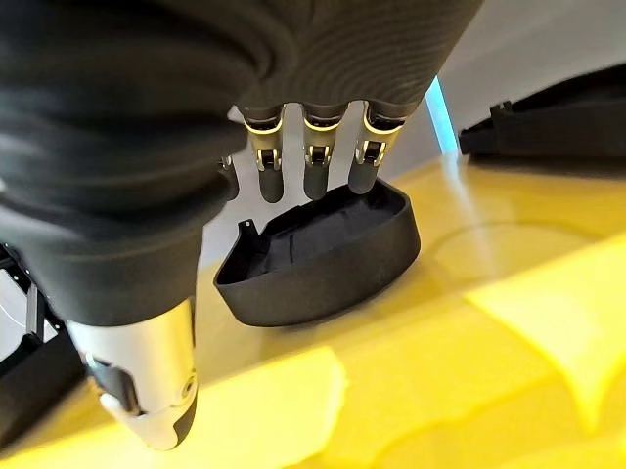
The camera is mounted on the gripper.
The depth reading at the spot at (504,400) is 9.7 centimetres.
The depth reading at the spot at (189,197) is 5.6 centimetres.
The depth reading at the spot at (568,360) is 9.9 centimetres.
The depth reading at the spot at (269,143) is 16.3 centimetres.
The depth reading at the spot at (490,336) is 12.2 centimetres.
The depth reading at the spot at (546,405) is 9.0 centimetres.
